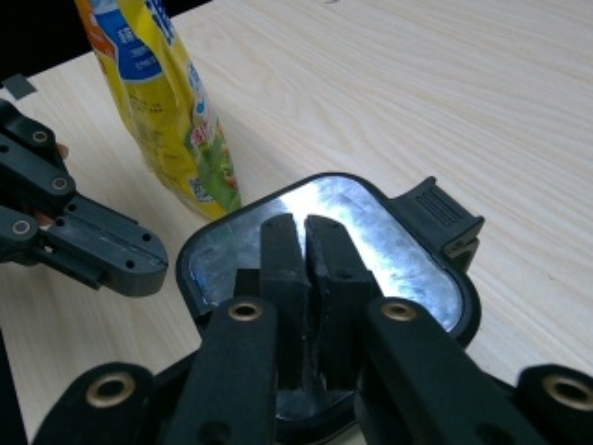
**Question:** Find the depth of the surface at [160, 19].
**Answer:** Roughly 159 millimetres.

**Question:** how far away is the black lid at [408, 251] from the camera in this shot
**Answer:** Roughly 122 millimetres.

**Question:** Could you estimate how far the surface at [32, 288] is from the camera?
**Answer:** Roughly 229 millimetres.

**Question:** Can you tell how far the surface at [356, 336] is from the camera?
**Answer:** Roughly 78 millimetres.

**Question:** Depth of the surface at [353, 56] from the viewer?
**Answer:** Roughly 356 millimetres.

**Question:** So which is further, the surface at [358, 73] or the surface at [454, 310]?
**Answer:** The surface at [358, 73].

**Question:** what's the real distance the black lid at [408, 251] to the surface at [353, 56]
**Answer:** Roughly 280 millimetres.

**Question:** How far is the surface at [460, 338] from me, looking through this camera?
**Answer:** Roughly 104 millimetres.

